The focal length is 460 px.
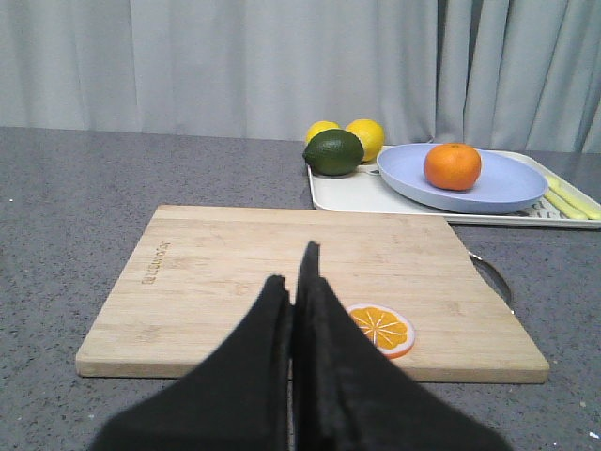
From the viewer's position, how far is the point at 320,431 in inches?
2.76

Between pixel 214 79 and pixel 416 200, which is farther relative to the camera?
pixel 214 79

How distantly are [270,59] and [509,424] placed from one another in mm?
640

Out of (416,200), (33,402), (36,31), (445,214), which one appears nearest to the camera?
(33,402)

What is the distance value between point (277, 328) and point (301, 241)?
0.375 meters

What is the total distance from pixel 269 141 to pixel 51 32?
38.8cm

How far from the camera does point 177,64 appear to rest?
771mm

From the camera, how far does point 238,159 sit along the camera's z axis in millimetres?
732

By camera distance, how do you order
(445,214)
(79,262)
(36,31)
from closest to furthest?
(79,262), (445,214), (36,31)

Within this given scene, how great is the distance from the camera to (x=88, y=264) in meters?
0.440

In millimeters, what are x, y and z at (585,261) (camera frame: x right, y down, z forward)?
(305, 61, 499)

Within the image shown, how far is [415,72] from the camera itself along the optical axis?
79.3 cm

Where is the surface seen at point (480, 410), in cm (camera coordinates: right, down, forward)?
(12.0, 13.8, 31.1)

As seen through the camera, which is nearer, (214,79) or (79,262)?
(79,262)

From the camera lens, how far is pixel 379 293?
397 mm

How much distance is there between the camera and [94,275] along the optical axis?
1.390 ft

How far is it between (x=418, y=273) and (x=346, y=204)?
186 millimetres

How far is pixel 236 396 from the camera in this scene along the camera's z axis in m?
0.066

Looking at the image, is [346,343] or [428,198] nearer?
[346,343]

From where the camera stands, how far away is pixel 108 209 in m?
0.547

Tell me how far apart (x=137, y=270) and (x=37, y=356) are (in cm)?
10.1

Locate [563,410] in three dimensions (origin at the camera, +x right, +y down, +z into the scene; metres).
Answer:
(0.178, 0.139, 0.315)

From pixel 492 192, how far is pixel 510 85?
0.264 m
